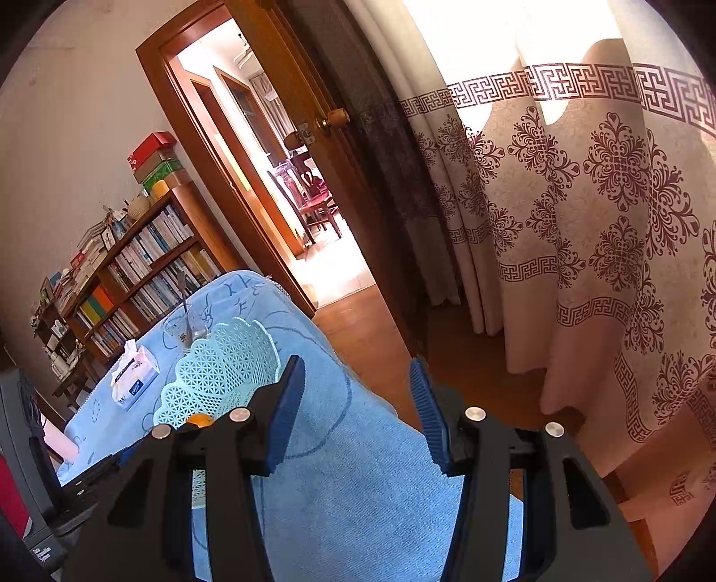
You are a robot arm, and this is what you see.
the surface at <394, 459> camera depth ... 163 mm.
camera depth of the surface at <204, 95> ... 1705 mm.
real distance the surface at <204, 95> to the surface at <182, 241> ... 1645 mm.
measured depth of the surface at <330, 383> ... 231 mm.
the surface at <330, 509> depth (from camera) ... 151 mm.
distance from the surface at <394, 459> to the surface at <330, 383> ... 91 mm.
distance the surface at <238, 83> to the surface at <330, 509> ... 4306 mm.
